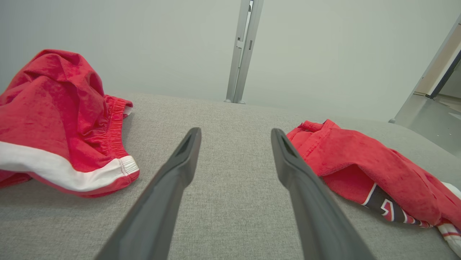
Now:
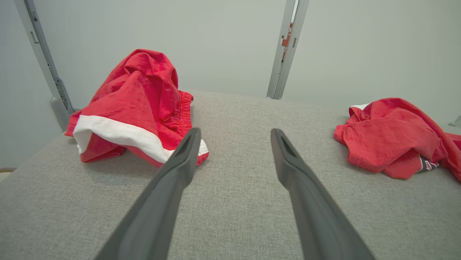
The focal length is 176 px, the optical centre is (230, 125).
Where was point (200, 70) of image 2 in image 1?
[154, 71]
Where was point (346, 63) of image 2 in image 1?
[299, 66]
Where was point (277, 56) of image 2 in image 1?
[234, 58]
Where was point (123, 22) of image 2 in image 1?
[59, 16]
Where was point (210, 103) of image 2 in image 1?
[155, 109]
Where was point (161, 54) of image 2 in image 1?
[77, 55]
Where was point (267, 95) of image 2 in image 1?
[226, 98]
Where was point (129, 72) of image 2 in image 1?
[32, 78]
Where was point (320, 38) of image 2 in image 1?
[275, 42]
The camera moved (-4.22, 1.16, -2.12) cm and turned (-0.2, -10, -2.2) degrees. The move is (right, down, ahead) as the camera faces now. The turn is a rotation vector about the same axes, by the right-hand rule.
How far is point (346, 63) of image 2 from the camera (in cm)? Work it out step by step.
Match in image 1: (299, 66)
Lens distortion: small
Without the rotation = (299, 66) rotated by (0.2, 10, 2.2) degrees = (340, 63)
Shift in x = 340 - 346 = -6 px, too small to triangulate
Depth by eye ≈ 73.1 cm
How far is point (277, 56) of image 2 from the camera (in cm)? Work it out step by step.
Match in image 1: (234, 58)
Lens distortion: small
Without the rotation = (234, 58) rotated by (0.2, 10, 2.2) degrees = (268, 57)
Shift in x = 268 - 277 = -9 px, too small to triangulate
Depth by eye ≈ 72.8 cm
